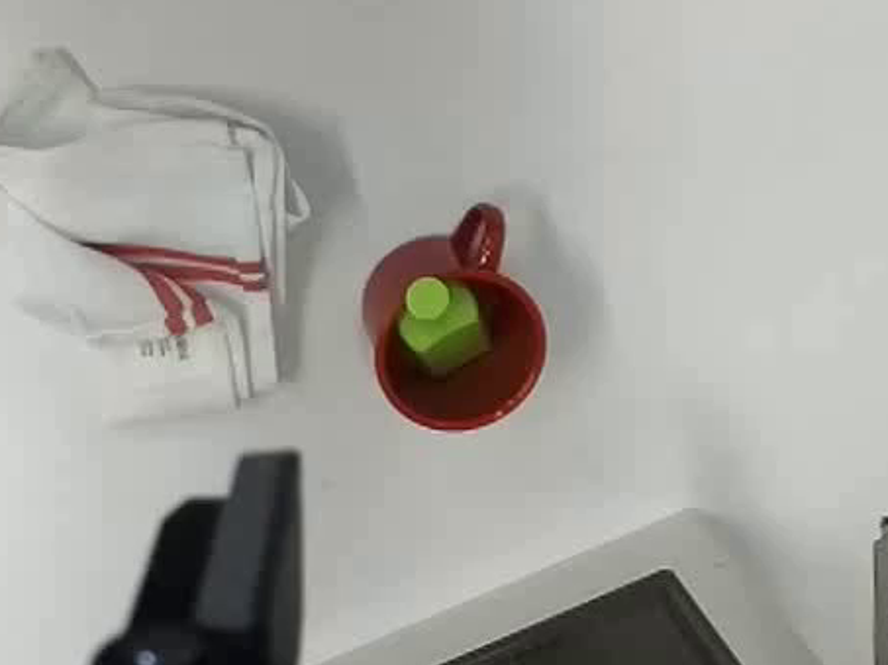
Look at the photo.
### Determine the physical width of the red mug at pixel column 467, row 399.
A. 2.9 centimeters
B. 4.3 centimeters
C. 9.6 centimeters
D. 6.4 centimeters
C. 9.6 centimeters

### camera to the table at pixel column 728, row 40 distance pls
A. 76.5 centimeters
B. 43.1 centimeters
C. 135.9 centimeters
A. 76.5 centimeters

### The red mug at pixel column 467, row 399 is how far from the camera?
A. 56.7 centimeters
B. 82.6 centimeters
B. 82.6 centimeters

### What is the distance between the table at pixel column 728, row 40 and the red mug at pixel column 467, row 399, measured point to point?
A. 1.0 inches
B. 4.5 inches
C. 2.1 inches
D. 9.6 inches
D. 9.6 inches

